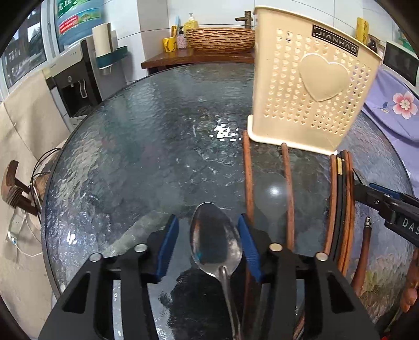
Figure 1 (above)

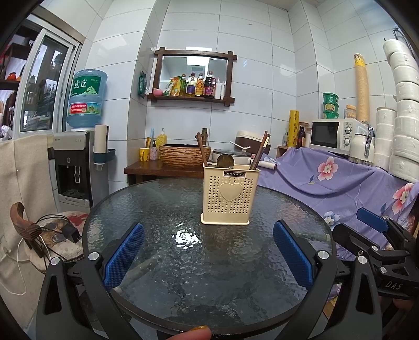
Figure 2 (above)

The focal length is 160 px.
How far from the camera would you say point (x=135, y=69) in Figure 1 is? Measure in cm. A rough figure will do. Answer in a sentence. I'd say 70 centimeters.
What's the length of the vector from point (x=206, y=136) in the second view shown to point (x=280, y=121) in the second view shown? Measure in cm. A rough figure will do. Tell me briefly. Just about 78 centimeters.
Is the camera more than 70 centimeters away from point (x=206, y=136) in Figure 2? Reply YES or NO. YES
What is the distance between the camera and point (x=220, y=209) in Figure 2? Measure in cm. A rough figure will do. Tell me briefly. Approximately 41 centimeters.
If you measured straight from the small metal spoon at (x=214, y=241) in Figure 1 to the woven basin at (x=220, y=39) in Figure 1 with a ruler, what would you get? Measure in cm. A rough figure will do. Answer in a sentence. My estimate is 80 centimeters.
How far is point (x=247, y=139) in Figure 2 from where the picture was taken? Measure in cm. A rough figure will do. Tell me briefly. Somewhere near 122 centimeters.
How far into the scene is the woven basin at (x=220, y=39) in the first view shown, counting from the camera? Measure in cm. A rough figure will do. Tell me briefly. About 53 centimeters.
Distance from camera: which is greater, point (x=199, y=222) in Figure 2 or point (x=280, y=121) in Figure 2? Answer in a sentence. The more distant is point (x=280, y=121) in Figure 2.
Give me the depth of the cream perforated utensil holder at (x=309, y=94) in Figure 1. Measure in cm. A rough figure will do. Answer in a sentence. The depth is 12 centimeters.
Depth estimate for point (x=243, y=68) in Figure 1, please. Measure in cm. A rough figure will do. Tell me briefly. About 42 centimeters from the camera.
